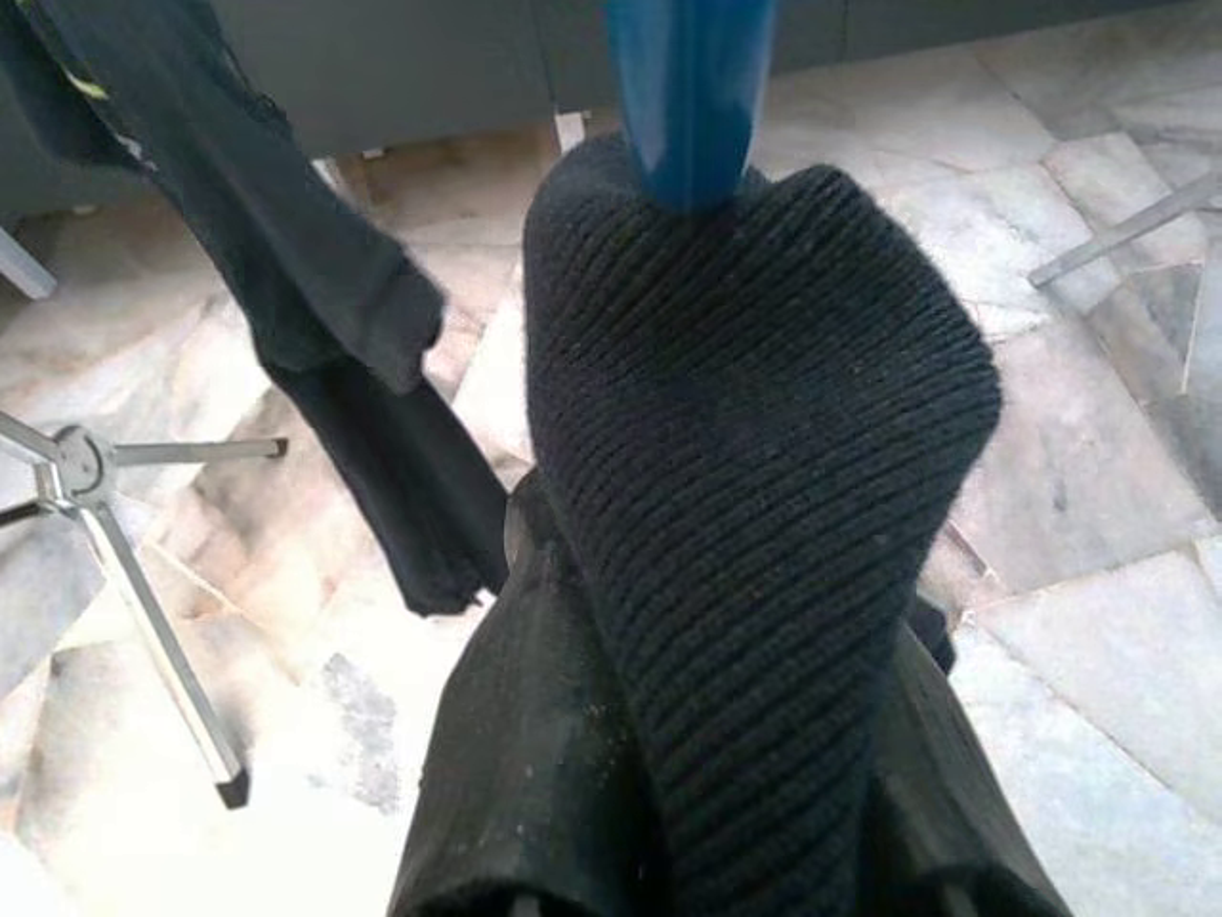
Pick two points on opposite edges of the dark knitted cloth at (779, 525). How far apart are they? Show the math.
Real size ≈ 3.0 cm
Endpoints: (565, 532), (941, 521)
Size in pixels = √((941 − 565)² + (532 − 521)²) = 376 px
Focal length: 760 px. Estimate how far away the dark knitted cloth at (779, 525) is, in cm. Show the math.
Depth = focal length × real size / size in pixels = 760 × 3.0 / 376 = 6.1 cm
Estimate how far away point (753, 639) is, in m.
0.057
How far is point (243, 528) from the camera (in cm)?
95.6
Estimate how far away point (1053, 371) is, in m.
0.905
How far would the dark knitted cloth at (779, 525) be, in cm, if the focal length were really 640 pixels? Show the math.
Depth = focal length × real size / size in pixels = 640 × 3.0 / 376 = 5.1 cm
